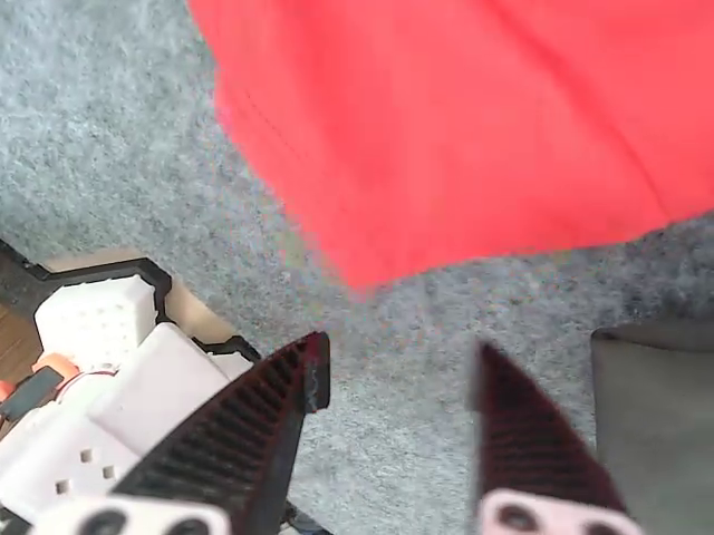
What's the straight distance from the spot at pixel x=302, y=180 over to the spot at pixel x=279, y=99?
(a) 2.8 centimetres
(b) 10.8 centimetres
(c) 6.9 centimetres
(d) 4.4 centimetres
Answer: a
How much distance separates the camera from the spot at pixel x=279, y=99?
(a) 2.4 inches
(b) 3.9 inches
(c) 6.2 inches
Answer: c
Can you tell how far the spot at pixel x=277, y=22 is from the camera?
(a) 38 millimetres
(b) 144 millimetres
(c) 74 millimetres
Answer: b
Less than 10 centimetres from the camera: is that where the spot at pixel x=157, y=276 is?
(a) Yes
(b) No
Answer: b
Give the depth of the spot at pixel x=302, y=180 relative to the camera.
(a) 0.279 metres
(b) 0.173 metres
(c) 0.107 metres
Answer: b
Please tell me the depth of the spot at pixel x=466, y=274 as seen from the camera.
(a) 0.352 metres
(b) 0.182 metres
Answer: b
